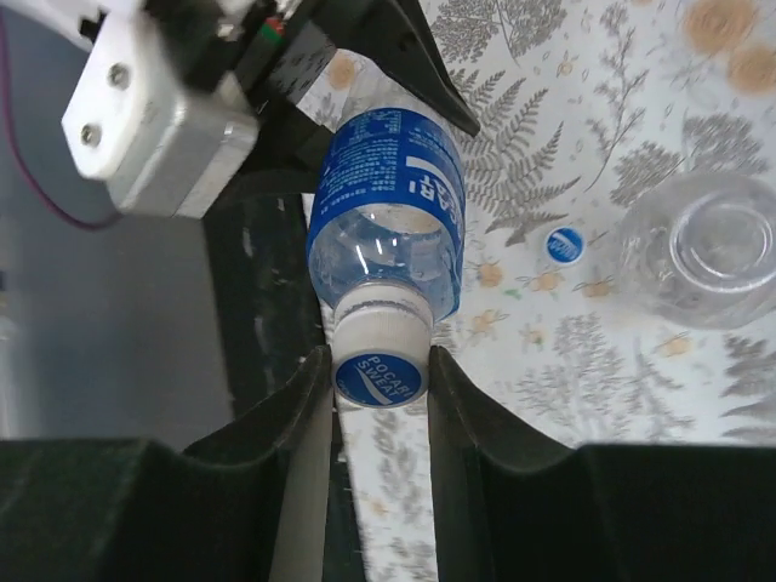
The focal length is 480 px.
If the photo were rotated 180 degrees, would the blue bottle cap at pixel (564, 243) be to the right or left of the blue-labelled bottle at pixel (386, 221)?
A: left B: right
=> A
If a vertical line is drawn on the image halfway between the blue bottle cap at pixel (564, 243) and the blue-labelled bottle at pixel (386, 221), is the blue-labelled bottle at pixel (386, 221) to its left or right?
A: right B: left
=> B
